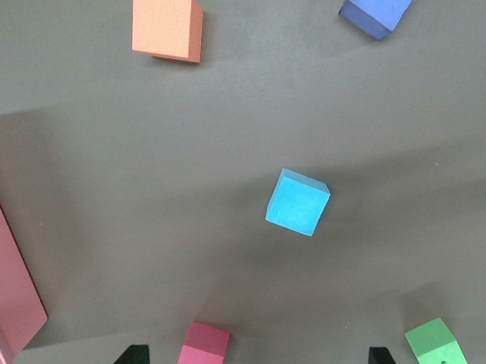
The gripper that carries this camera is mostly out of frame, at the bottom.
gap fingertips the lime-green cube near (435,347): 17.2 in
sideways and up-down fingertip shift to the small sky-blue foam cube near (297,203): right by 1.0 in, up by 2.0 in
side offset from the fingertips to the block near (167,19): left by 4.4 in
the block near (167,19) up/down from approach axis (gripper frame): up by 9.7 in
